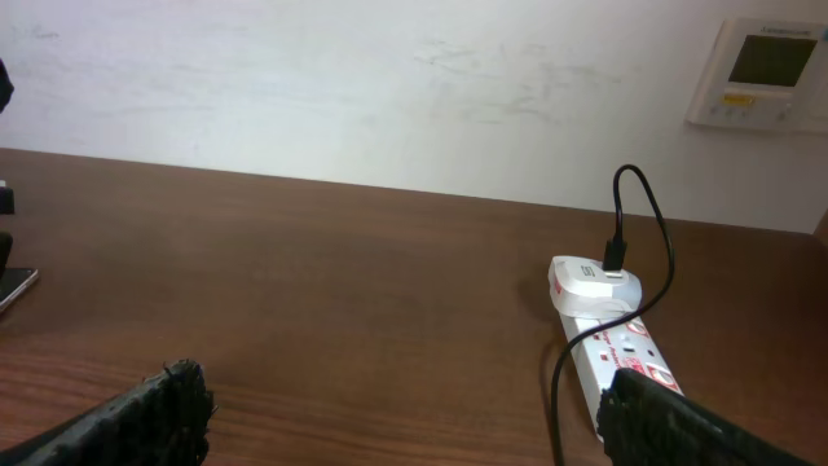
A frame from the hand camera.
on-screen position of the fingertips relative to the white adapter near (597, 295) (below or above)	below
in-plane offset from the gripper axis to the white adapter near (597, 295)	15.3 centimeters to the right, 12.0 centimeters down
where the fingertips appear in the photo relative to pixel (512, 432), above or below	above
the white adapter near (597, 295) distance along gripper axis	22.2 centimeters
